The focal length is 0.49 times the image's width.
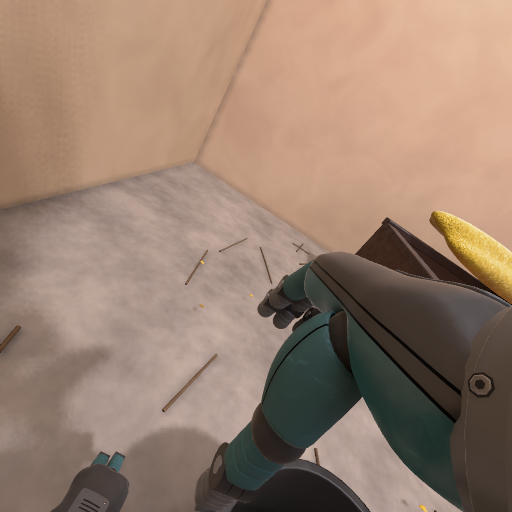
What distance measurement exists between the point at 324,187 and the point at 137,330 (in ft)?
5.591

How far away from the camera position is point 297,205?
211.8cm

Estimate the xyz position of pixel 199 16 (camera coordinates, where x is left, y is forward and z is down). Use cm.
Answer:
(24.4, 113.7, -103.5)

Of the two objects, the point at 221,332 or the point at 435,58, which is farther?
the point at 435,58

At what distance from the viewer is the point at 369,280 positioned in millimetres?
86

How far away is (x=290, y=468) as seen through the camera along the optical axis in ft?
1.244

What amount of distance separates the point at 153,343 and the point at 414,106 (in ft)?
6.670

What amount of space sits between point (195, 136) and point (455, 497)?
81.62 inches

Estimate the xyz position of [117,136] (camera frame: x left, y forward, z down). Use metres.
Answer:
(0.585, 1.111, -0.505)

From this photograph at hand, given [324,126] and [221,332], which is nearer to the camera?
[221,332]

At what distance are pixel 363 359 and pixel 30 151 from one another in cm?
107.0

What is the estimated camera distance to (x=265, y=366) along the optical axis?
0.902 metres

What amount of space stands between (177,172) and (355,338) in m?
1.900

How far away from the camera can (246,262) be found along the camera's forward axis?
136.6 centimetres

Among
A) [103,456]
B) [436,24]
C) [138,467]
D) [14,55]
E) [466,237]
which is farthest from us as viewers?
[436,24]

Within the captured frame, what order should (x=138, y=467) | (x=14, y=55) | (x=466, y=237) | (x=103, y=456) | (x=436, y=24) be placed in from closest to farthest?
1. (x=103, y=456)
2. (x=138, y=467)
3. (x=14, y=55)
4. (x=466, y=237)
5. (x=436, y=24)

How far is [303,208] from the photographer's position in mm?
2119

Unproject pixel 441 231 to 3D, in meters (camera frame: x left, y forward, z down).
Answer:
(-1.002, 1.420, -0.132)

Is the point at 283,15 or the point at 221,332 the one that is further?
the point at 283,15

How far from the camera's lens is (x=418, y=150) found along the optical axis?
5.907 ft

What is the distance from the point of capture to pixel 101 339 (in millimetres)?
680

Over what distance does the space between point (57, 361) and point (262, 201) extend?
1.783m

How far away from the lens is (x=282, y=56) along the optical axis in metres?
1.729
